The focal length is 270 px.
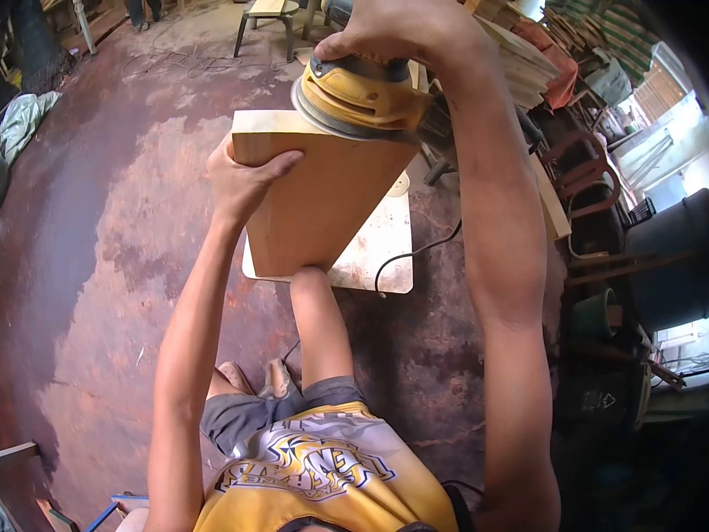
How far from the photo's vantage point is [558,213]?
1.058 m

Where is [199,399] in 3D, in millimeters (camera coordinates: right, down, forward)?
(-185, 162, 264)

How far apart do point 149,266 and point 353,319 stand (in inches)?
36.18

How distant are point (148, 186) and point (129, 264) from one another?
0.405 meters

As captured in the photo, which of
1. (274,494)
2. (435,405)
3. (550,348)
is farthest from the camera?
(550,348)

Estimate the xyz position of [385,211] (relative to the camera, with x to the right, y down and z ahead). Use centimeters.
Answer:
(10.3, -17.7, 87.7)

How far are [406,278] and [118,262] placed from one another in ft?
3.941

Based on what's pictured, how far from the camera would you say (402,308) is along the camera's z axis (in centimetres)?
120.7

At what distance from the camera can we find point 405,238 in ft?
2.829

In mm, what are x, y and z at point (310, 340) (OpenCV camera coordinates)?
(-96, 162, 578)

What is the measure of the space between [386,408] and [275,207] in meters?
0.996

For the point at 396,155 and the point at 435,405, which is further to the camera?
the point at 435,405

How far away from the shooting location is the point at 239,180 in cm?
26.4

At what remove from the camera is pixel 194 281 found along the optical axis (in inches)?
10.70

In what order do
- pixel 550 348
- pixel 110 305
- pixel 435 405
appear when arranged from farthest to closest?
pixel 550 348 > pixel 435 405 > pixel 110 305

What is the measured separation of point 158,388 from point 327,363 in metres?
0.375

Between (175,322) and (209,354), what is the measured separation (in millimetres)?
56

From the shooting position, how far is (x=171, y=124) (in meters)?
1.133

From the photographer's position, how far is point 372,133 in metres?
0.249

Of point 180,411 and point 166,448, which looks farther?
point 180,411

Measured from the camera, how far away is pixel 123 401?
71.1 centimetres

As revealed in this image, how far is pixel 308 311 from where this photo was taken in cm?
58.9
